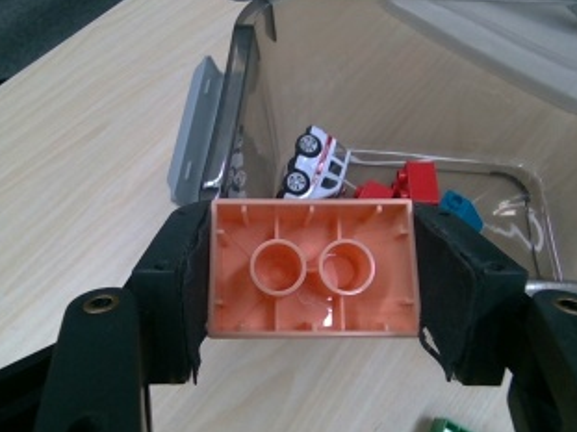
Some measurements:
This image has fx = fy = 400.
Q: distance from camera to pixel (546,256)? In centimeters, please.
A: 28.4 cm
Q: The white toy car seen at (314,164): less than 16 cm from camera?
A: no
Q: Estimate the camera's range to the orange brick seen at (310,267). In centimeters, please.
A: 9.4 cm
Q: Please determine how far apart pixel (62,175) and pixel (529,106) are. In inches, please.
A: 15.3 in
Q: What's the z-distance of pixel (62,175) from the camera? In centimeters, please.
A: 31.8 cm
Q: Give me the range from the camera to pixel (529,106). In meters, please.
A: 0.340 m
